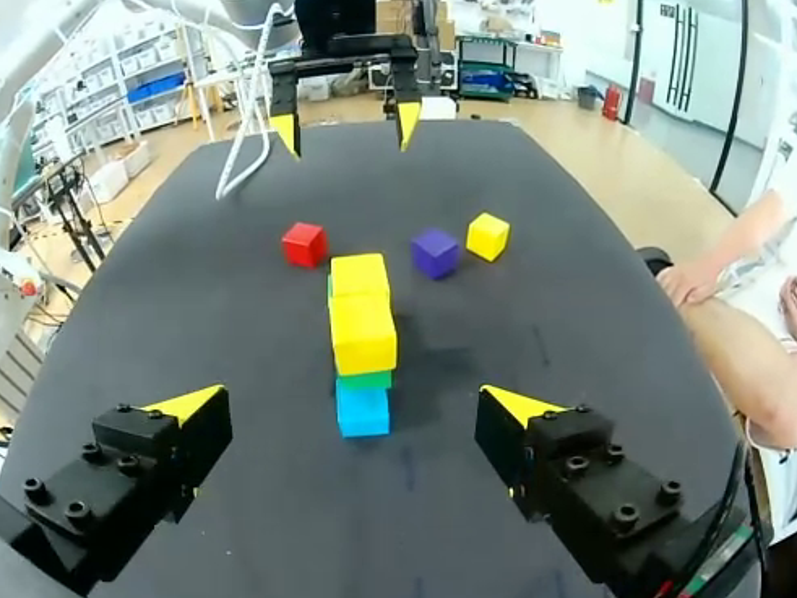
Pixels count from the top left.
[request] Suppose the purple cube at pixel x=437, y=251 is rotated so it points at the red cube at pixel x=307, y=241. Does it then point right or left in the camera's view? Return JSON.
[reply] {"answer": "left"}
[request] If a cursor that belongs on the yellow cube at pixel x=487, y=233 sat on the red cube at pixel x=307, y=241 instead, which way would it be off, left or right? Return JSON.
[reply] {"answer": "left"}
